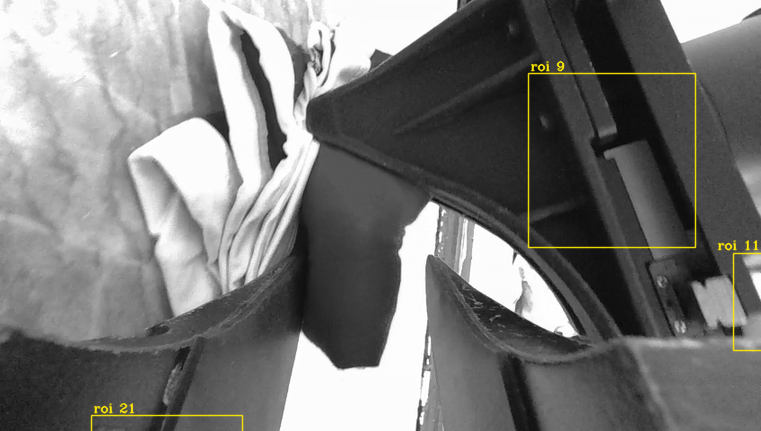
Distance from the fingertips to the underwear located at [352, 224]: 3.5 cm.
